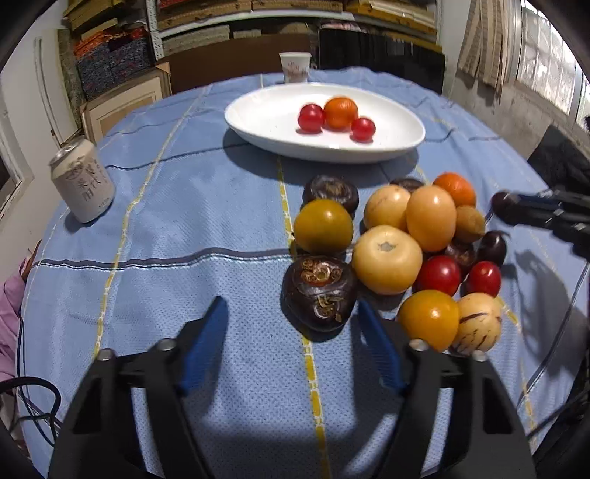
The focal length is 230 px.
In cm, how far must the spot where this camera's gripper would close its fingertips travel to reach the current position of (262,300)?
1.8

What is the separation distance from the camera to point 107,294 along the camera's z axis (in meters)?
0.132

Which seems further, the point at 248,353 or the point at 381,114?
the point at 381,114

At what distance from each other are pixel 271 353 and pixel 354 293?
0.182 ft

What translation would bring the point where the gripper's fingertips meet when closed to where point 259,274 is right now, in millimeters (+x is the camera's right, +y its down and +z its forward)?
(-20, -14, 15)

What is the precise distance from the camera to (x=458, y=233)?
0.126 metres

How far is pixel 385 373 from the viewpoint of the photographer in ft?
0.227

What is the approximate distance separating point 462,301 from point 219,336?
139mm

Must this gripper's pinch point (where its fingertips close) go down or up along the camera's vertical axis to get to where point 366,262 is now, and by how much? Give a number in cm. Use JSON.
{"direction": "up", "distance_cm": 2.4}

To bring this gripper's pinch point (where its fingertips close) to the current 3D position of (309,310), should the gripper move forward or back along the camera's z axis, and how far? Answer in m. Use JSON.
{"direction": "back", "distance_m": 0.020}

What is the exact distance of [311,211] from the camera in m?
0.135

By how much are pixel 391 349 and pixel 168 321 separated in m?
0.127

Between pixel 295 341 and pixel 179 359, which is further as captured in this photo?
pixel 295 341

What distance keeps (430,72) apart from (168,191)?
1.812m

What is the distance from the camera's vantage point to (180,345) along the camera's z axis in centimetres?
7.2

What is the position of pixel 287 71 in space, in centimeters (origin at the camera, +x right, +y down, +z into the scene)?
(-1.0, -38.9, 40.6)

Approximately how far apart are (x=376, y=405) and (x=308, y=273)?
0.277ft

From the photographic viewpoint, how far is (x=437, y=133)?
29.2 cm

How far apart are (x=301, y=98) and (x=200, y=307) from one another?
1.131 ft

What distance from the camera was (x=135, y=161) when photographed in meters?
0.253

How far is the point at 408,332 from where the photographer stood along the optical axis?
0.094 meters

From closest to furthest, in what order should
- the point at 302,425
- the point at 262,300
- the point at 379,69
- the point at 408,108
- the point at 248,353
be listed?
the point at 302,425 < the point at 248,353 < the point at 262,300 < the point at 408,108 < the point at 379,69

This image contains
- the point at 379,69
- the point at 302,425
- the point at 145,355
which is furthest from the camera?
the point at 379,69

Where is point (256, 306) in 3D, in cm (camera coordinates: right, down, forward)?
(-2.1, 3.8, 13.1)

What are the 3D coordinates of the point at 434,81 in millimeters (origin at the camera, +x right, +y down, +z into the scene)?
(1045, -1181, 1094)

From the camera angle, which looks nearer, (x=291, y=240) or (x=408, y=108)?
(x=291, y=240)

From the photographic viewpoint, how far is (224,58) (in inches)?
35.52
